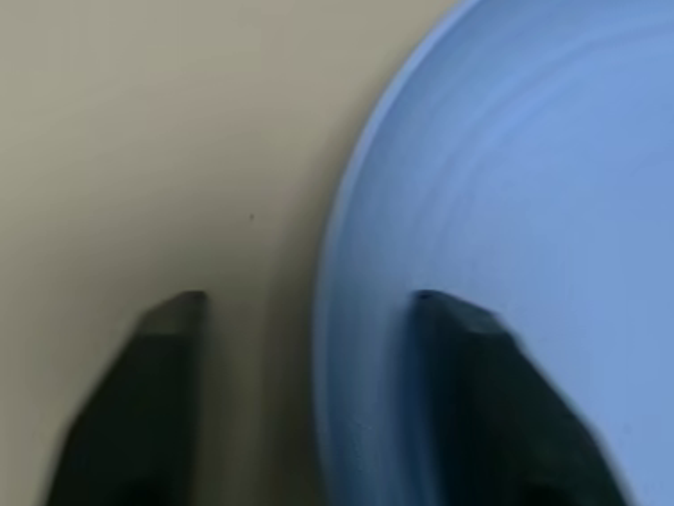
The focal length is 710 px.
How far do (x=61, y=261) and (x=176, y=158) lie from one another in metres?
0.031

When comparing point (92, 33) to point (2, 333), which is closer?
point (2, 333)

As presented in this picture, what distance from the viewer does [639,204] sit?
140 millimetres

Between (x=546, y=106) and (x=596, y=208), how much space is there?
0.072 feet

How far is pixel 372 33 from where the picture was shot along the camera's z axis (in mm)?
159

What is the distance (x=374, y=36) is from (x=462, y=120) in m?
0.035

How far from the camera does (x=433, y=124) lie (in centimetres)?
13.5

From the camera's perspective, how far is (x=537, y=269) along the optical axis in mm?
135

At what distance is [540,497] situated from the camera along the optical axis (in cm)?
7.9

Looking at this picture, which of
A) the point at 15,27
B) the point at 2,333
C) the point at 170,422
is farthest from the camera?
the point at 15,27

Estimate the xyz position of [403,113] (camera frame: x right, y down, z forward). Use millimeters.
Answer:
(12, -26, 132)

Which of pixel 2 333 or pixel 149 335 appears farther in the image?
pixel 2 333

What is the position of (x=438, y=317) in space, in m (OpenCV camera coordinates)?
(0.016, 0.010, 0.114)

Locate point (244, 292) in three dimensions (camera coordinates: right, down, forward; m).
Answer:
(-0.018, 0.008, 0.137)

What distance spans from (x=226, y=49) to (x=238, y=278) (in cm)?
5.2

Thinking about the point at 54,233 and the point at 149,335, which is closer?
the point at 149,335

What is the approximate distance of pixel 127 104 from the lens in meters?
0.146

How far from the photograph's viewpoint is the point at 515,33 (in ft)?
0.454

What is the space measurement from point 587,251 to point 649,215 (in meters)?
0.014

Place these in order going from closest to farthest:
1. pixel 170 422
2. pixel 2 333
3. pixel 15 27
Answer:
pixel 170 422 < pixel 2 333 < pixel 15 27

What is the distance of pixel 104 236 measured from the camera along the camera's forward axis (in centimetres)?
13.5

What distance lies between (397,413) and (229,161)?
0.061 meters

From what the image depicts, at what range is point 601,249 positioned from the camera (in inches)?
5.39
